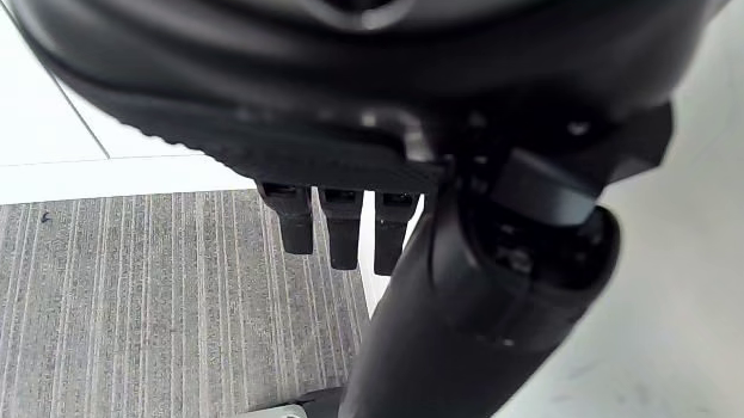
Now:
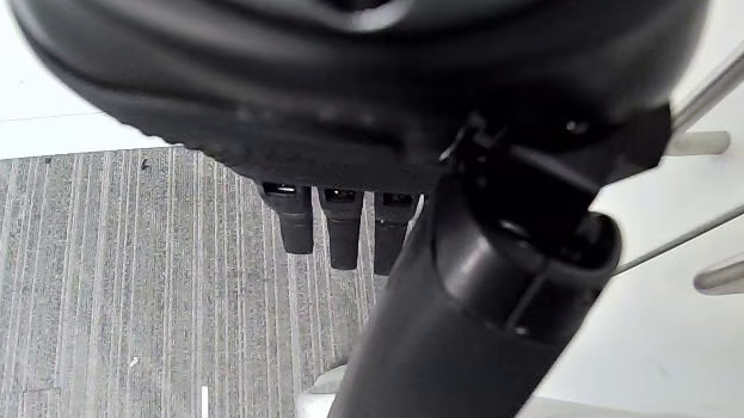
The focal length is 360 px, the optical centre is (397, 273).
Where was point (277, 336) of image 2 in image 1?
[184, 389]
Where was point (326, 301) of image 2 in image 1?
[240, 348]
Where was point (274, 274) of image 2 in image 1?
[182, 323]
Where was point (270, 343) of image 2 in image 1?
[175, 398]
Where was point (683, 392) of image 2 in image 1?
hidden
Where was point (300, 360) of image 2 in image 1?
[209, 413]
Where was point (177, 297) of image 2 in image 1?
[70, 355]
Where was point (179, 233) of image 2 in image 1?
[78, 286]
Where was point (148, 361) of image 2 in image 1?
out of view
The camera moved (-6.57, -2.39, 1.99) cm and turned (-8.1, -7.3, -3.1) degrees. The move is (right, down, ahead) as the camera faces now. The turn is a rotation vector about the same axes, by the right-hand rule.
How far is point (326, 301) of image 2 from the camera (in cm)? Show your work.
In image 1: (240, 348)
Lens distortion: small
Without the rotation = (240, 348) rotated by (8.1, 7.3, 3.1) degrees = (292, 287)
Parallax in x = 292 - 326 = -34 px
Pixels from centre = 292 - 397 = -105 px
Depth = (focal length * move right - pixels from centre * move ahead) / parallax = (360 * (-6.57) - (-105) * 1.99) / (-34) = (-2365.2 - (-208.95)) / (-34) = -2156.25 / (-34) = 63.4 cm
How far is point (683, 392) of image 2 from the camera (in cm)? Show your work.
In image 1: hidden, so can't triangulate
Depth ≈ 14.8 cm
